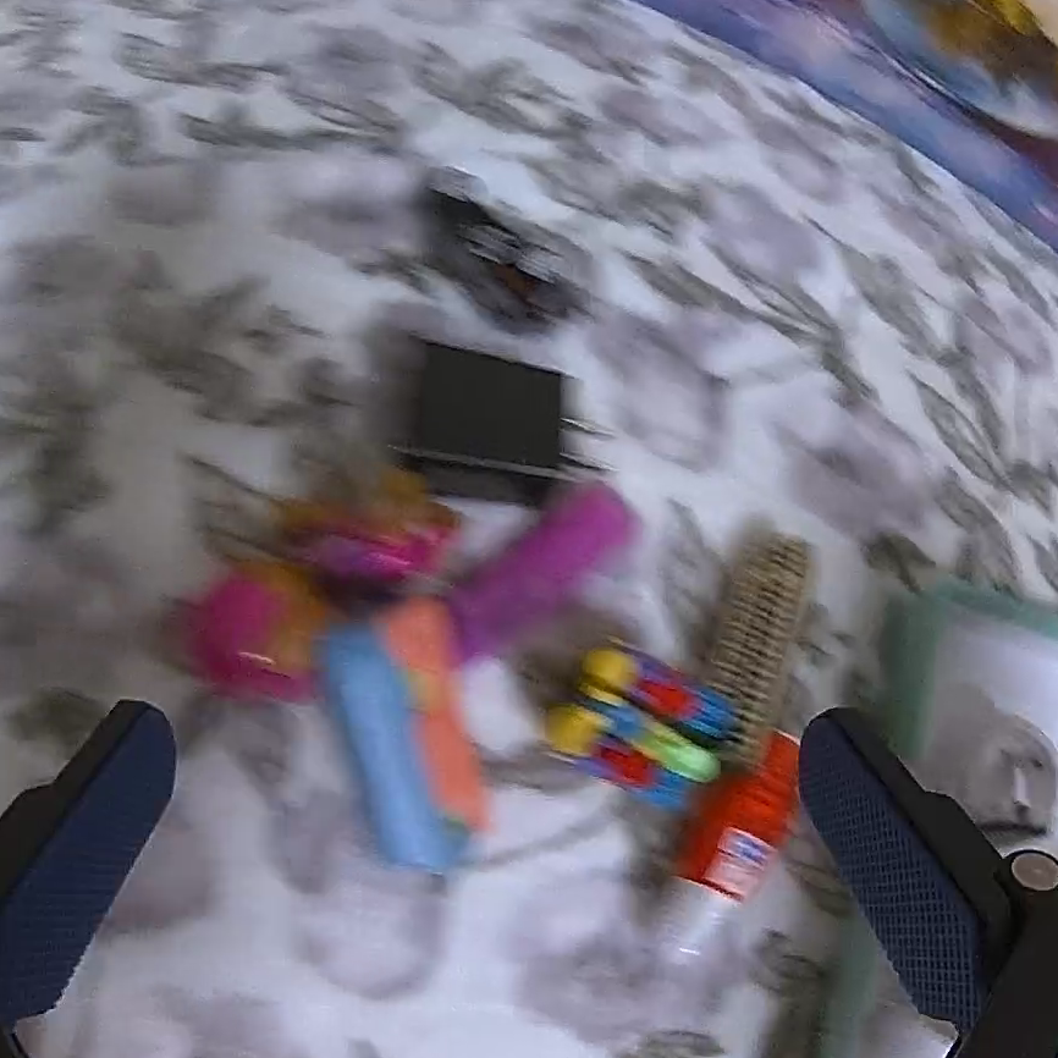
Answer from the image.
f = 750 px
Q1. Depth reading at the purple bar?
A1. About 22 cm from the camera.

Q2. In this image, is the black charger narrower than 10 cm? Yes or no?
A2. yes

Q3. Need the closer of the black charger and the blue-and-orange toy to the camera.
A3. The nearer one is the blue-and-orange toy.

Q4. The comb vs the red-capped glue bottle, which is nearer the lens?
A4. The nearer one is the red-capped glue bottle.

